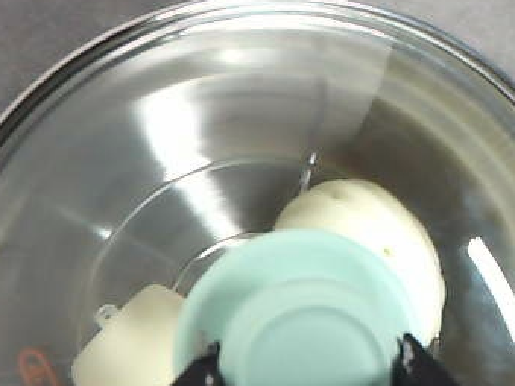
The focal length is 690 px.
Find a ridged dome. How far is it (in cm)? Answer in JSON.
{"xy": [371, 225], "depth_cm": 17.5}
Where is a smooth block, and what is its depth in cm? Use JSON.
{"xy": [126, 362], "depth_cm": 17.0}
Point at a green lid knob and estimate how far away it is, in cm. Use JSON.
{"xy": [307, 325], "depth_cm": 10.6}
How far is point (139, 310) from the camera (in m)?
0.172
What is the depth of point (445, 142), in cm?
17.1
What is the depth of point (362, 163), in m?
0.179
